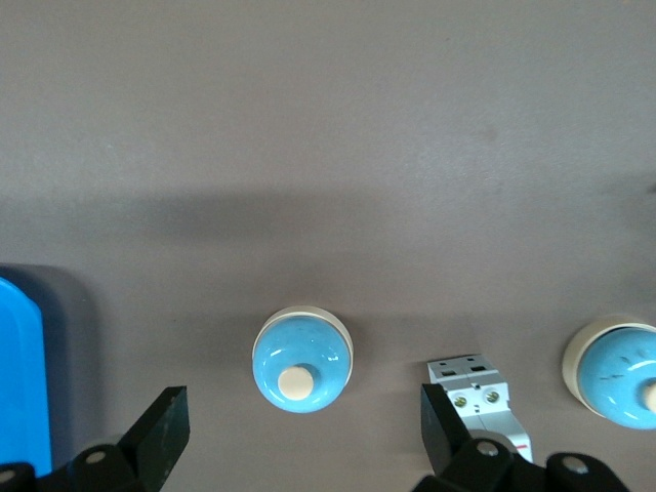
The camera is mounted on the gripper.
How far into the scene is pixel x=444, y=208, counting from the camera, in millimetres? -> 243 millimetres
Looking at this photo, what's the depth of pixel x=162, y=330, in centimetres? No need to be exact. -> 27 centimetres
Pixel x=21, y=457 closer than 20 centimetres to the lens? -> no
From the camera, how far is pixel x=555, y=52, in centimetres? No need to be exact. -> 23 centimetres
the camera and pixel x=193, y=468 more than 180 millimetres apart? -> yes
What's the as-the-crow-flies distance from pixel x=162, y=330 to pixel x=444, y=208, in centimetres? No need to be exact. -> 20 centimetres
